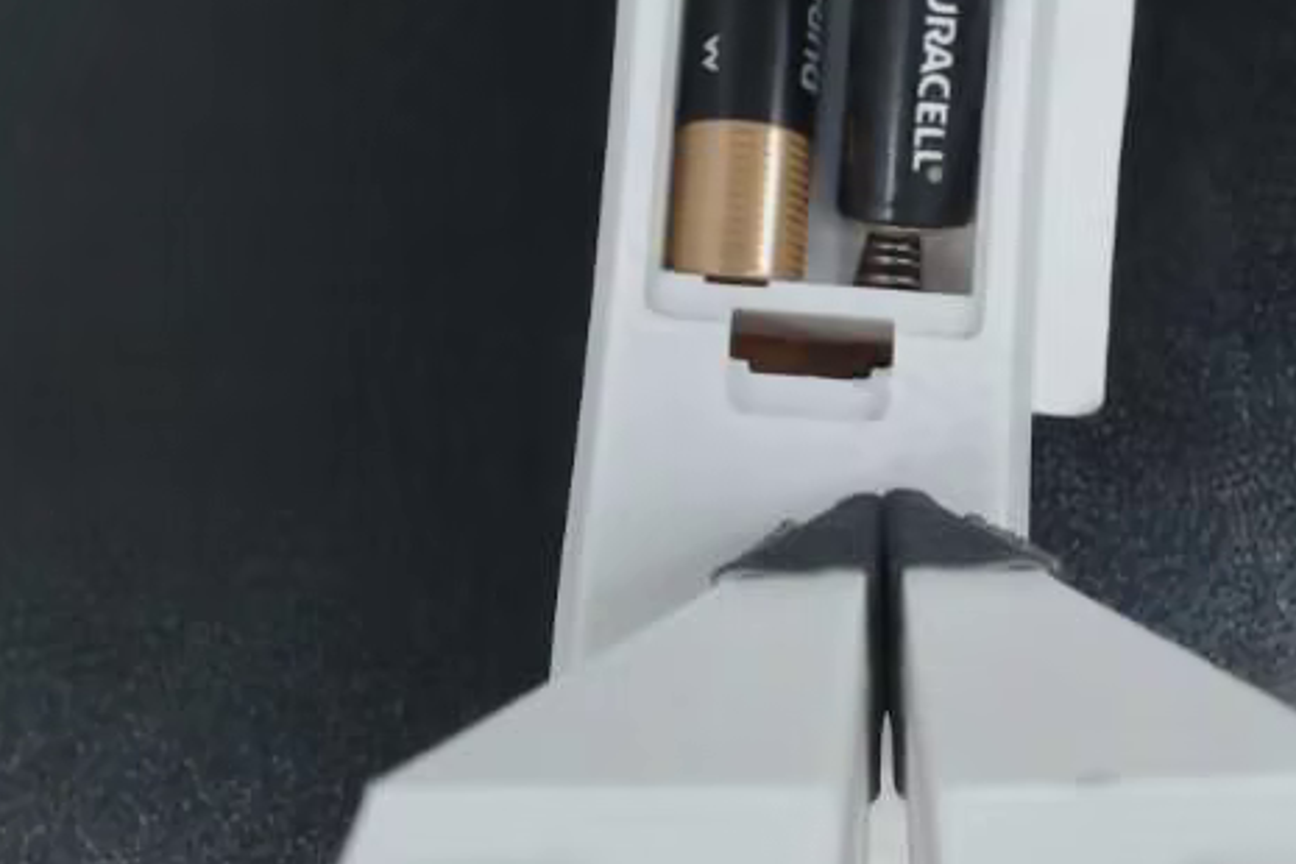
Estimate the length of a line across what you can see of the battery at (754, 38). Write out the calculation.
Physical size ~ 1.4 cm
Edge pixels: (685, 34), (827, 44)
Apparent size = sqrt((827 - 685)**2 + (44 - 34)**2) = 142 px
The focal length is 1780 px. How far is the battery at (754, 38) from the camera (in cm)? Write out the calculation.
Distance = focal length * physical size / apparent size = 1780 * 1.4 / 142 = 17.5 cm
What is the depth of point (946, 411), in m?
0.171
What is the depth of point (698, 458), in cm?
17.0
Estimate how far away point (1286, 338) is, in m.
0.199
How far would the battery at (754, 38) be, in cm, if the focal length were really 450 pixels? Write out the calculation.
Distance = focal length * physical size / apparent size = 450 * 1.4 / 142 = 4.4 cm
